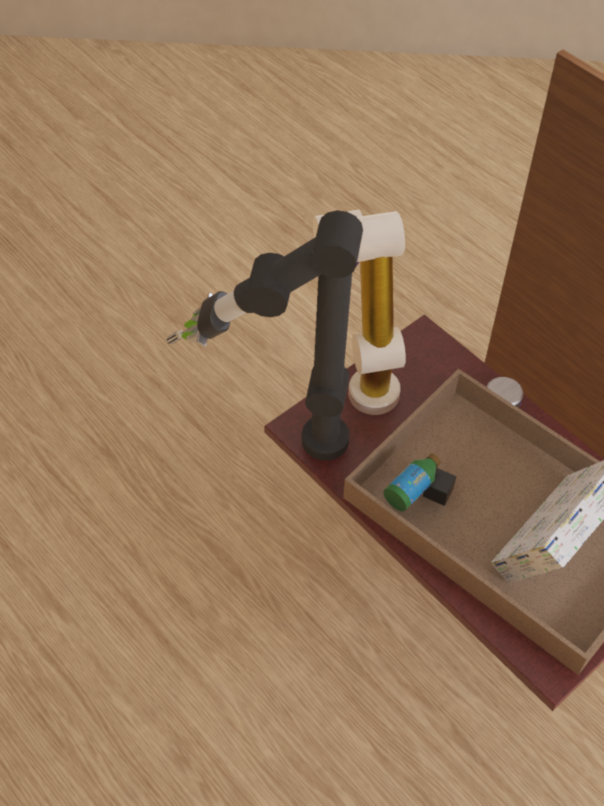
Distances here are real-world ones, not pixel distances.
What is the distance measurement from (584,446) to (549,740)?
81.7cm

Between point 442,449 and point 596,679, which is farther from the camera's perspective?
point 596,679

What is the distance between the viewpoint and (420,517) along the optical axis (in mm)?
2251

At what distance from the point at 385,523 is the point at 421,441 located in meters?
0.244

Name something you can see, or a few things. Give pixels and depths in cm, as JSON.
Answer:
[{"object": "block", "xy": [440, 487], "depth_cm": 223.5}]

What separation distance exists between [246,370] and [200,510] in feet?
1.747

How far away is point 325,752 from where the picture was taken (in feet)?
8.694

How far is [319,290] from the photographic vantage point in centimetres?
194.3

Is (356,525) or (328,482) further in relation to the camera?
(356,525)

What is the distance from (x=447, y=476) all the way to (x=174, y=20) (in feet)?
9.255

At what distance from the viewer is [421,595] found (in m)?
2.908

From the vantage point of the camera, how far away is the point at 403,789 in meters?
2.596

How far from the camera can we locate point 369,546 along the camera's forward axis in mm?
2997

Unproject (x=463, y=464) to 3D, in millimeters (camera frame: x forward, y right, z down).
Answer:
(2331, 358, 137)

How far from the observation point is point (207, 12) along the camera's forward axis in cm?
428.0

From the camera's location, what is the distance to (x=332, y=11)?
13.914ft

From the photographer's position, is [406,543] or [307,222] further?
[307,222]

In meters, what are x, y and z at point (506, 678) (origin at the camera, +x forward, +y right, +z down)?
(2.768, 0.539, 0.723)
